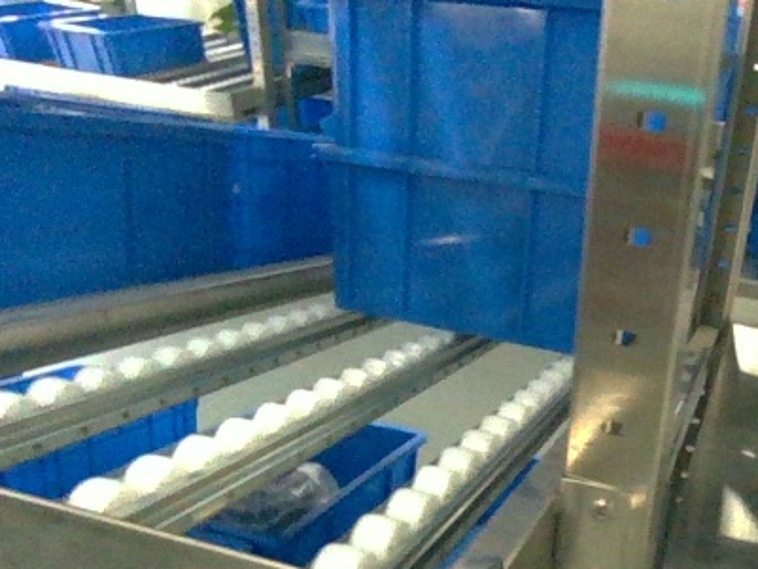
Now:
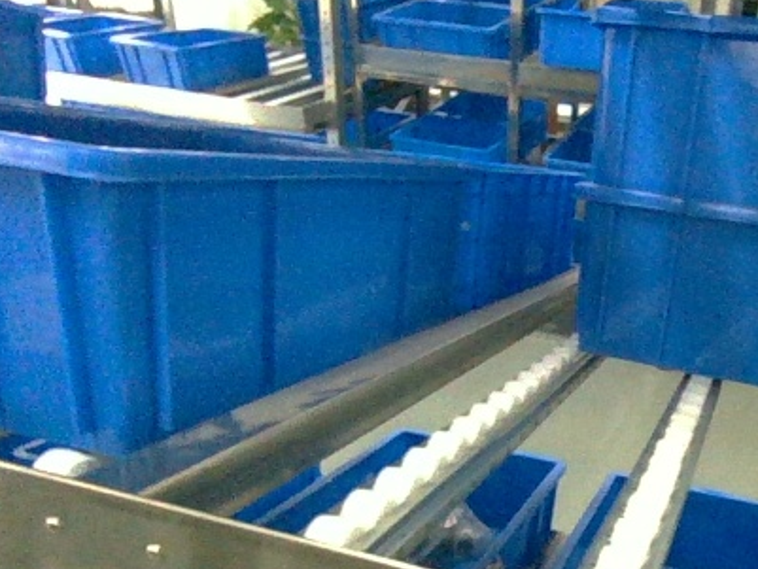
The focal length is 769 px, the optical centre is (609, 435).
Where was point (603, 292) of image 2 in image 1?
[348, 249]
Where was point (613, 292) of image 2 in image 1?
[358, 249]
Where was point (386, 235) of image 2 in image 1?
[94, 187]
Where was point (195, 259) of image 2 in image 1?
out of view
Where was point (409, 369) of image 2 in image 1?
[107, 313]
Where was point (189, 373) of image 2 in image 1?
out of view
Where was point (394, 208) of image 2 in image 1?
[102, 162]
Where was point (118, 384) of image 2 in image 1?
out of view
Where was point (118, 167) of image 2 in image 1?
out of view
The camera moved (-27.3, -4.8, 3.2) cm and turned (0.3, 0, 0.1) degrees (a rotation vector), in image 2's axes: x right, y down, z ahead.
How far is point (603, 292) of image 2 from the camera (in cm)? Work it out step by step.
Match in image 1: (348, 249)
Lens distortion: small
With the camera's turn undone = (348, 249) rotated by (-0.3, 0, -0.1) degrees = (348, 254)
Shift in x = 348 - 603 = -255 px
Pixels from centre = 348 - 609 = -261 px
Depth = (focal length * move right - pixels from centre * move ahead) / shift = (769 * (-27.3) - (-261) * 3.2) / (-255) = (-20993.7 - (-835.2)) / (-255) = -20158.5 / (-255) = 79.1 cm
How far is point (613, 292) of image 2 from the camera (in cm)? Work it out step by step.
Match in image 1: (358, 249)
Lens distortion: small
With the camera's turn undone = (358, 249) rotated by (-0.3, 0, -0.1) degrees = (358, 254)
Shift in x = 358 - 613 = -255 px
Pixels from centre = 358 - 609 = -251 px
Depth = (focal length * move right - pixels from centre * move ahead) / shift = (769 * (-27.3) - (-251) * 3.2) / (-255) = (-20993.7 - (-803.2)) / (-255) = -20190.5 / (-255) = 79.2 cm
